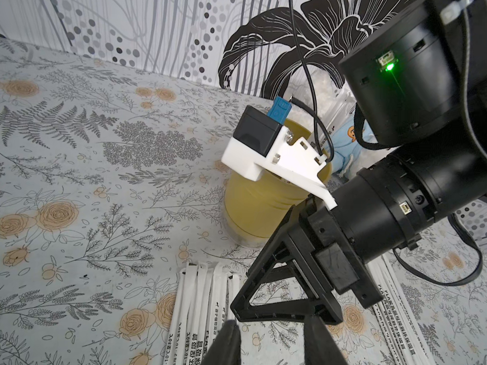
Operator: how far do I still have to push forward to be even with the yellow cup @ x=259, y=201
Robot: 17.4 centimeters.
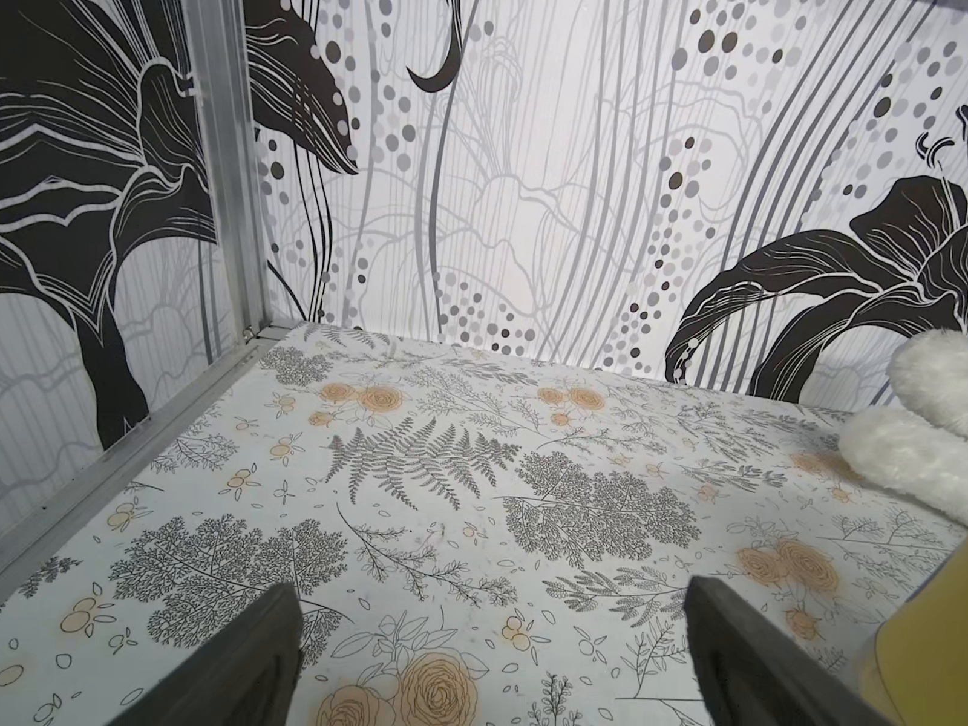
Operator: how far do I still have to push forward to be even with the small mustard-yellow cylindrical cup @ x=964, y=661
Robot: 3.4 centimeters.
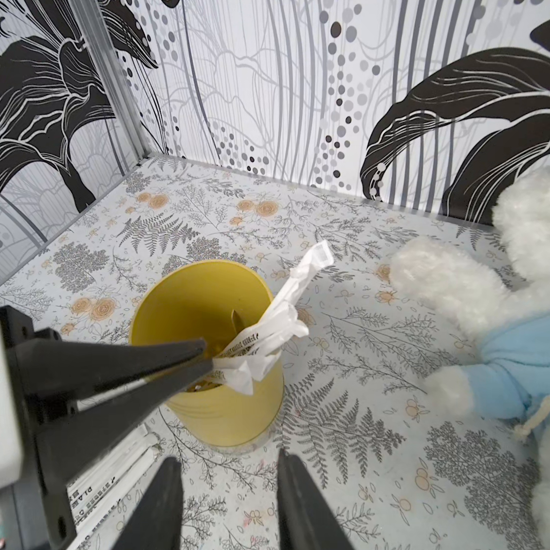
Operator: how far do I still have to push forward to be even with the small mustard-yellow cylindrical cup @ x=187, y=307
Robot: 20.8 centimeters.
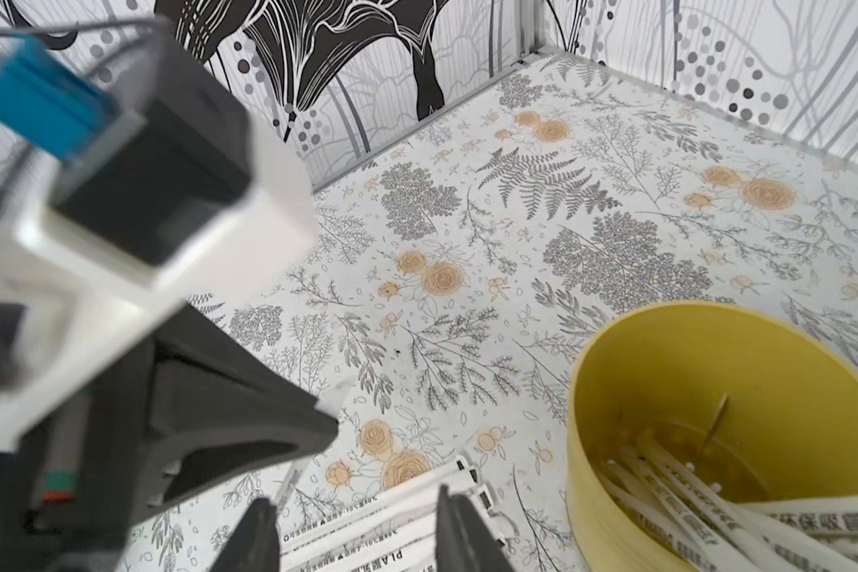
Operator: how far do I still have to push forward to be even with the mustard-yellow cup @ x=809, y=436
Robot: 10.2 centimeters.
